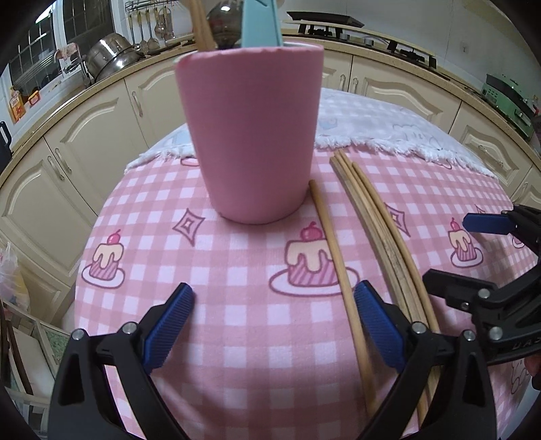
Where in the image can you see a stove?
[355, 30]

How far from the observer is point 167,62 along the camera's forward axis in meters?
0.673

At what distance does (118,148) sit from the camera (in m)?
0.717

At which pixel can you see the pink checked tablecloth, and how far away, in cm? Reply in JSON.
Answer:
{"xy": [236, 338], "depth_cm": 10.0}

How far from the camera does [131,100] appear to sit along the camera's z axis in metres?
0.643

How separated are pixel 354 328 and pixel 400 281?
42mm

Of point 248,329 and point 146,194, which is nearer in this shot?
point 248,329

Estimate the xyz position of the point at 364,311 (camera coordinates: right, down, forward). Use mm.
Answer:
(49, 46, 97)

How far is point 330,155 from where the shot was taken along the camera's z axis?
0.189 metres

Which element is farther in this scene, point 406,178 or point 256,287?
point 406,178

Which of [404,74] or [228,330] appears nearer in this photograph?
[228,330]

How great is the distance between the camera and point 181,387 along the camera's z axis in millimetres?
80

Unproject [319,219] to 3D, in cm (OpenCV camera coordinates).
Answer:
(3.3, -0.5, 14.5)

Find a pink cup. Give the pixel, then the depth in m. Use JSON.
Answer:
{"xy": [251, 135], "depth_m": 0.088}

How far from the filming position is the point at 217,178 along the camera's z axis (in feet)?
0.379

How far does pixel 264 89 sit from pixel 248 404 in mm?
147

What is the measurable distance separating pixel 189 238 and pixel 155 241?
0.028 m

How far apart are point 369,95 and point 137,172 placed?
74.5 centimetres

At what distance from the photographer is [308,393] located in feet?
0.265

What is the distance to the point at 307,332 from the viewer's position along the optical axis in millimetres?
101

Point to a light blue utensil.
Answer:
(260, 22)
